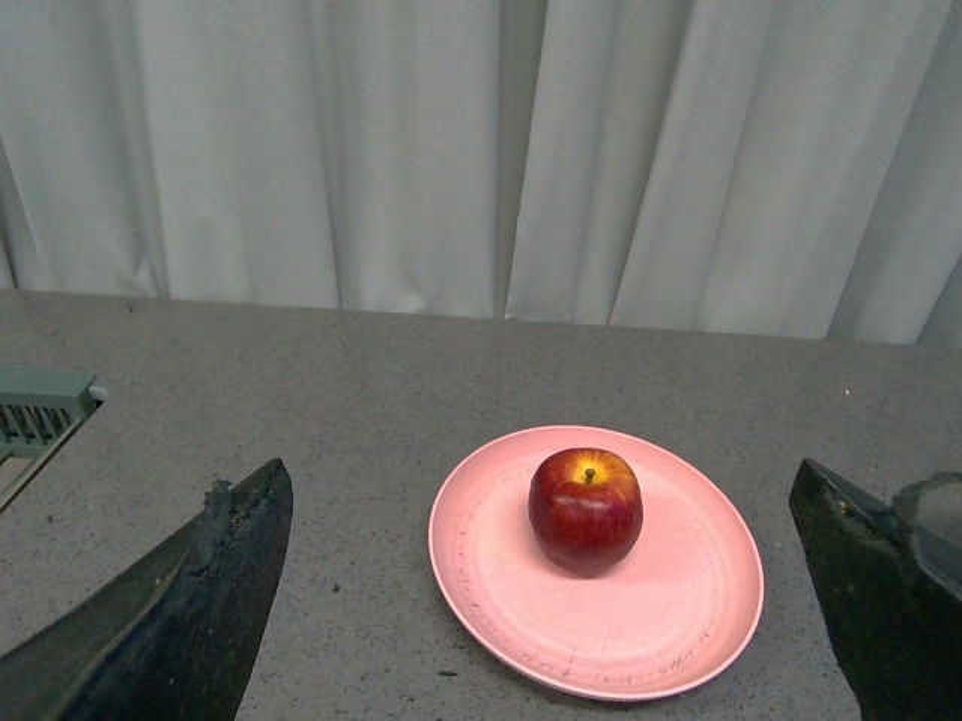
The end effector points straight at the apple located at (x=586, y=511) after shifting 0.057 m right and 0.198 m down.
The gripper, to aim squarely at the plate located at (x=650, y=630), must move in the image down.
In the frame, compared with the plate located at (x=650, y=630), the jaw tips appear higher.
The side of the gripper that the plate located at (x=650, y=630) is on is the right.
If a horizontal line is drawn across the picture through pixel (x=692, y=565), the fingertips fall above it.
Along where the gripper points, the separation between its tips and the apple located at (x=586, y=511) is 0.202 m.
